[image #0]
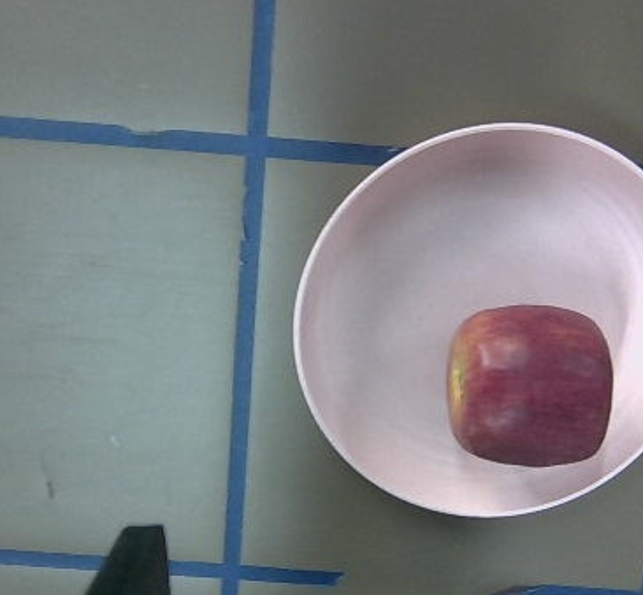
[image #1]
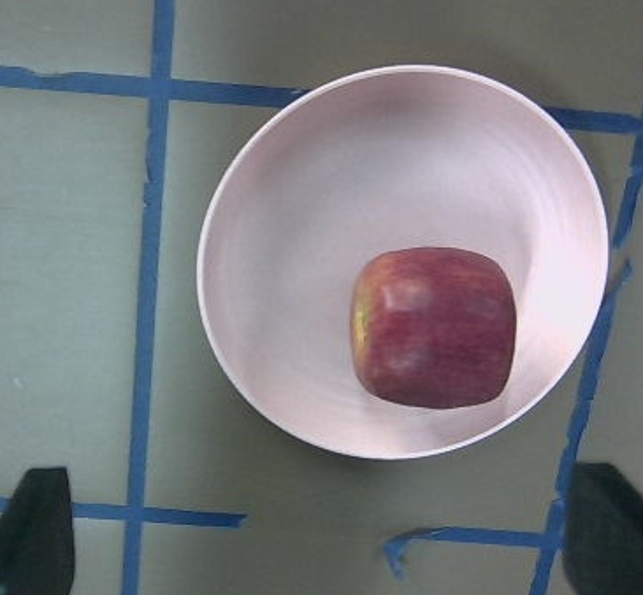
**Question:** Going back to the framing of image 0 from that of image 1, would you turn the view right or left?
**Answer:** left

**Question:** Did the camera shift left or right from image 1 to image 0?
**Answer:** left

